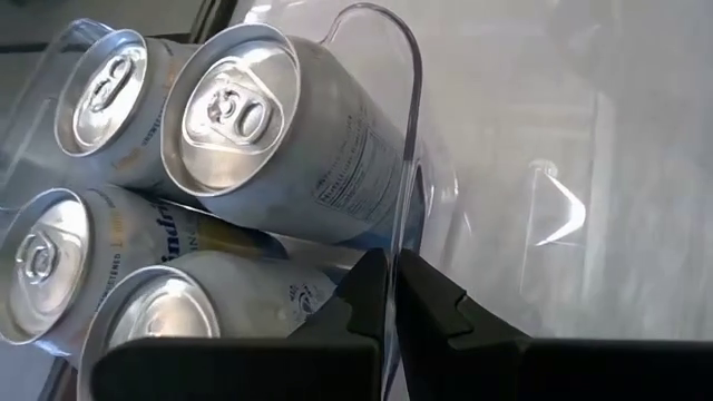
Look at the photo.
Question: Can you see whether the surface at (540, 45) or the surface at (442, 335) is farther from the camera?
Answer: the surface at (540, 45)

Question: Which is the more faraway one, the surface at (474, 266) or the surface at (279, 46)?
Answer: the surface at (474, 266)

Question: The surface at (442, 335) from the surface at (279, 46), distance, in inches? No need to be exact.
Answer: about 4 inches

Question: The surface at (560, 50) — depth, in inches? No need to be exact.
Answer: about 9 inches

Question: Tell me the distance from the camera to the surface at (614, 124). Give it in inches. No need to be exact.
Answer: about 8 inches

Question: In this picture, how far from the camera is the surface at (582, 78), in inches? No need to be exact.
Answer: about 8 inches

